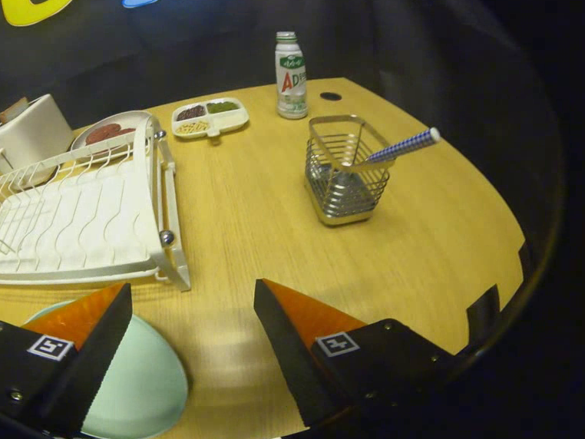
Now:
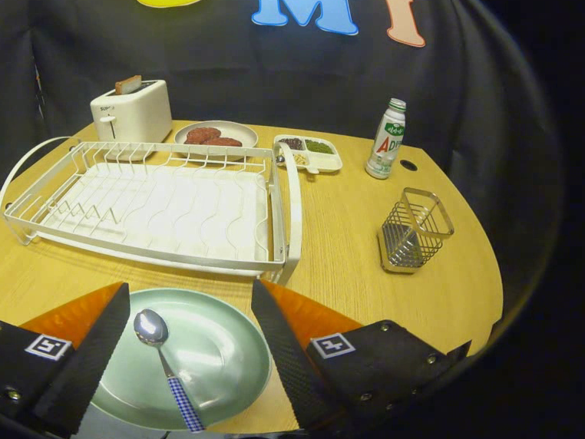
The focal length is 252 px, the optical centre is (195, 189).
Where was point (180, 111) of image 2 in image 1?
[78, 119]
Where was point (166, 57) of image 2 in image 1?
[54, 70]
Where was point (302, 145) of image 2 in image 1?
[204, 110]
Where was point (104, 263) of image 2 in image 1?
[26, 293]
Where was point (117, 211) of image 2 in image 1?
[28, 239]
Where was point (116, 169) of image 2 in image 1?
[24, 197]
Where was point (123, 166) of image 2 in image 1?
[29, 193]
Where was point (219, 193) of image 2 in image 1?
[116, 189]
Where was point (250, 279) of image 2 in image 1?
[157, 277]
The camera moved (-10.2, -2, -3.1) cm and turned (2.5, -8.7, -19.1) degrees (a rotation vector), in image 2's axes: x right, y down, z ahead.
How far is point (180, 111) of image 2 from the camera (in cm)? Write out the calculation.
Same point in image 1: (78, 119)
Lens distortion: too large to triangulate
Estimated depth ≈ 84.9 cm
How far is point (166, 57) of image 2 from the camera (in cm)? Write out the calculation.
Same point in image 1: (54, 70)
Lens distortion: too large to triangulate
Estimated depth ≈ 73.6 cm
